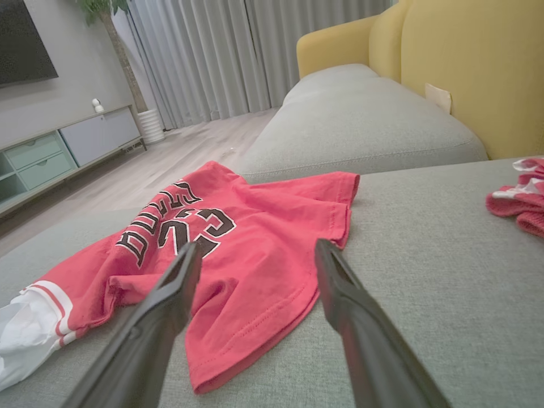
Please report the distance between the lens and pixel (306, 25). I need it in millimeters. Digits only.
3280

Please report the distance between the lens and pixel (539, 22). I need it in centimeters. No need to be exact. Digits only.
45

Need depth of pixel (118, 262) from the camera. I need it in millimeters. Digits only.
262

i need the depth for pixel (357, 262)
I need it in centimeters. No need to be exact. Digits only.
24

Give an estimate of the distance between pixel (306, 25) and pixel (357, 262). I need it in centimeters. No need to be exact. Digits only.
367

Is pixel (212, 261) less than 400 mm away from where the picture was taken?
yes

